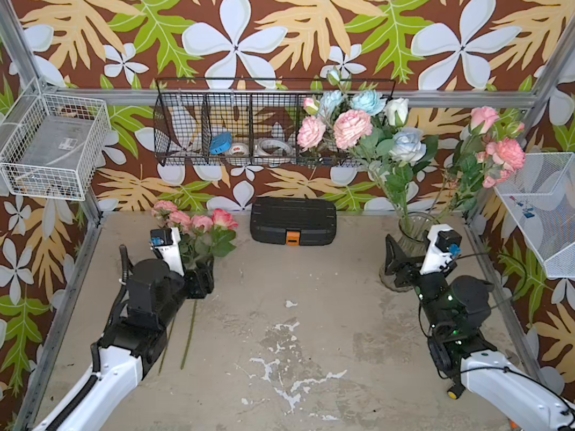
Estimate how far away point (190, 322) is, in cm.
99.3
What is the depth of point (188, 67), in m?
0.911
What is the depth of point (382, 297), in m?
1.047
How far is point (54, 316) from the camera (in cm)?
105.6
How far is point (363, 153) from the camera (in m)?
0.792
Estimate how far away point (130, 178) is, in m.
1.173
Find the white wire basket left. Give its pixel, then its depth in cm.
(52, 146), 87.1 cm
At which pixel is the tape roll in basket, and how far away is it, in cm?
(275, 146), 100.2 cm
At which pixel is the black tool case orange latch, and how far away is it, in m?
(277, 221), 1.146 m
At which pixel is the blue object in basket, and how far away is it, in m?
(220, 144), 0.971 m
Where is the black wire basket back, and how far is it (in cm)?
(206, 122), 98.6 cm
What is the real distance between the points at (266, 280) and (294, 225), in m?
0.177
